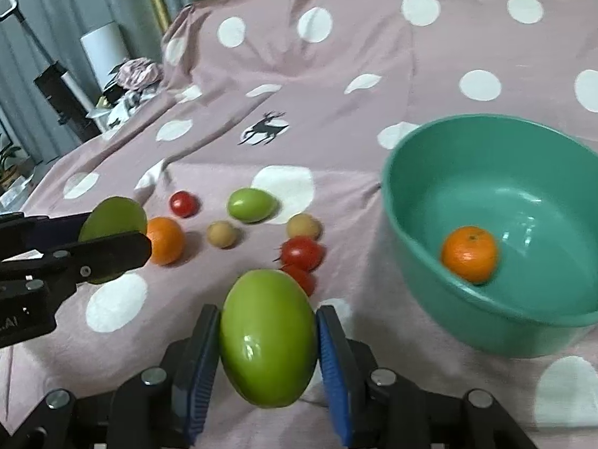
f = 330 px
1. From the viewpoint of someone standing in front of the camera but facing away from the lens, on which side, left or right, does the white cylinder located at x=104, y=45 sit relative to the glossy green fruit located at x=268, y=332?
Left.
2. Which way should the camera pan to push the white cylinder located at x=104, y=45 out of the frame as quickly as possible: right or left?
Right.
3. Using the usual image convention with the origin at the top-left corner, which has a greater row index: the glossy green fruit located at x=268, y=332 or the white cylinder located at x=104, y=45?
The glossy green fruit.
